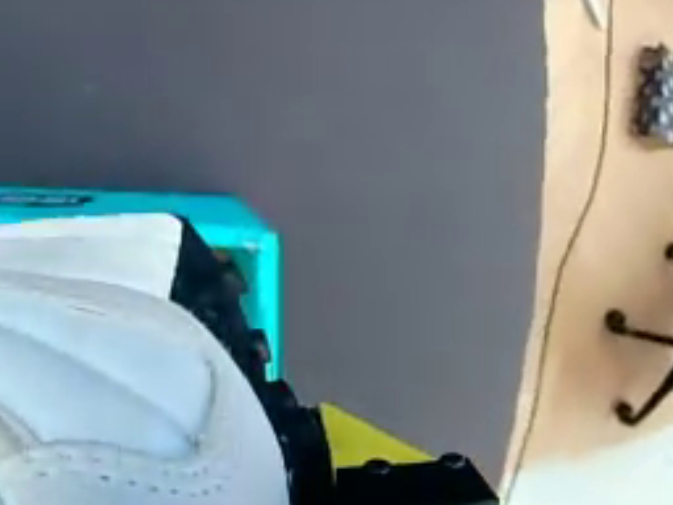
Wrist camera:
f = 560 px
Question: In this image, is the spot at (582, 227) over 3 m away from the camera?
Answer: No

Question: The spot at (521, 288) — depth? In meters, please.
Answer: In camera coordinates, the spot at (521, 288) has a depth of 0.422 m.

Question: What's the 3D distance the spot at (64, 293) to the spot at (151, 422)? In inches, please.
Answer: The 3D distance between the spot at (64, 293) and the spot at (151, 422) comes to 1.0 in.

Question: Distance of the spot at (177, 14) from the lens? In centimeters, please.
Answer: From where the picture was taken, the spot at (177, 14) is about 31.5 cm away.

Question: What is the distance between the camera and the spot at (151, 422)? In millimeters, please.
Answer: From the viewpoint of this photo, the spot at (151, 422) is 66 mm away.

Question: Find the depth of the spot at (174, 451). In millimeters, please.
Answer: From the viewpoint of this photo, the spot at (174, 451) is 65 mm away.

